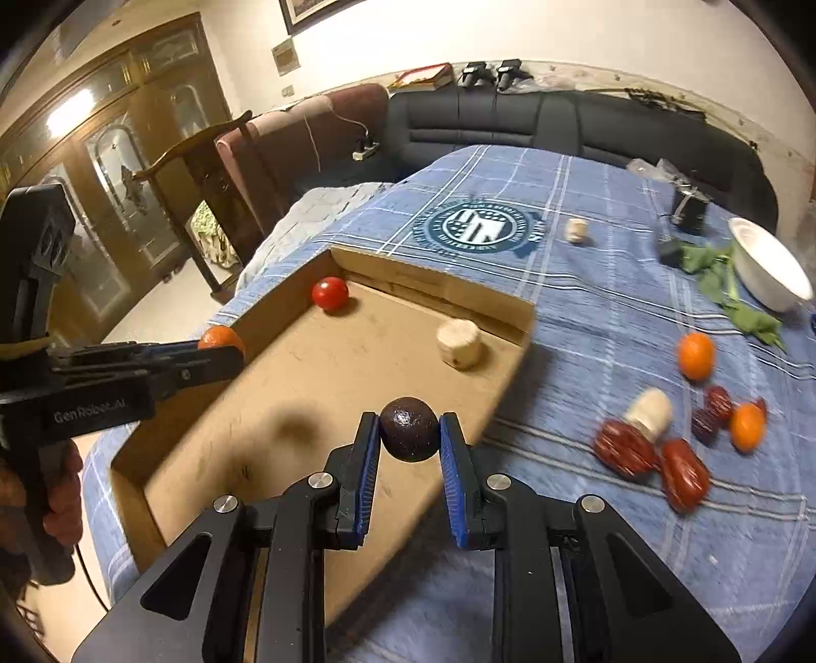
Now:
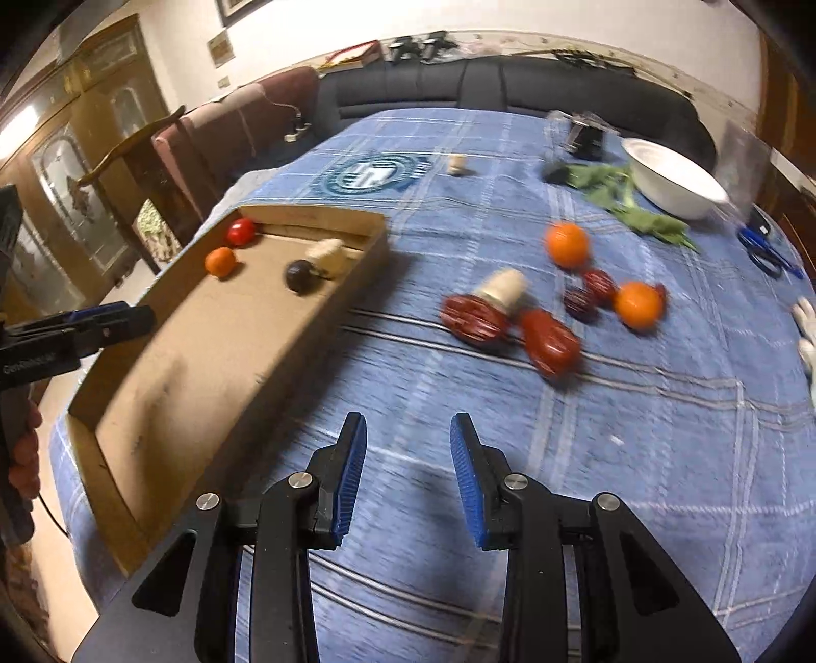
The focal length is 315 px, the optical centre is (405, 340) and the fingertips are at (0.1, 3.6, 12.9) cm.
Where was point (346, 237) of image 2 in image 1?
[480, 319]
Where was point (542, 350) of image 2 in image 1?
[680, 484]
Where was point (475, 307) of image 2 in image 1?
[630, 439]
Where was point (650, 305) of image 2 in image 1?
[756, 426]
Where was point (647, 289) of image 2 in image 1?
[756, 409]
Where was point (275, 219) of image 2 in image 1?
[379, 273]
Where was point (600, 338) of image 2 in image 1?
[714, 461]
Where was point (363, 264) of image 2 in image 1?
[517, 367]
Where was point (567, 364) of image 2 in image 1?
[696, 497]
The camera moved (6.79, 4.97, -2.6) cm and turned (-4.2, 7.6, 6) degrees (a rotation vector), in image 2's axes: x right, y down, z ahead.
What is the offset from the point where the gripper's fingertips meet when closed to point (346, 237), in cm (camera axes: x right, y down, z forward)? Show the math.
Match in image 1: (480, 319)
Lens distortion: small
With the camera's turn undone = (480, 319) rotated by (4.2, -7.6, -6) degrees = (434, 291)
Shift in x = 434 − 346 = 88 px
Pixels from centre = 434 − 405 = 29 px
Depth = (focal length × move right − pixels from centre × move ahead) / shift = (315 × 6.79 − 29 × (-2.6)) / 88 = (2138.85 − (-75.4)) / 88 = 2214.25 / 88 = 25.2 cm
Right of the camera ≈ -5.0 cm
Down from the camera ≈ -8.7 cm
Offset = (right, down, depth) − fingertips = (-5.0, -8.7, 25.2) − (0.1, 3.6, 12.9) = (-5.1, -12.3, 12.3) cm
Between the fingers? no
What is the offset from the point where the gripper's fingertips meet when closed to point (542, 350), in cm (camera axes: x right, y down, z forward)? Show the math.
Match in image 1: (680, 484)
Lens distortion: too large to triangulate
Depth by eye ≈ 15.4 cm
Right of the camera ≈ 7.2 cm
Down from the camera ≈ 0.6 cm
Offset = (right, down, depth) − fingertips = (7.2, 0.6, 15.4) − (0.1, 3.6, 12.9) = (7.1, -3.0, 2.5) cm
Between the fingers? no
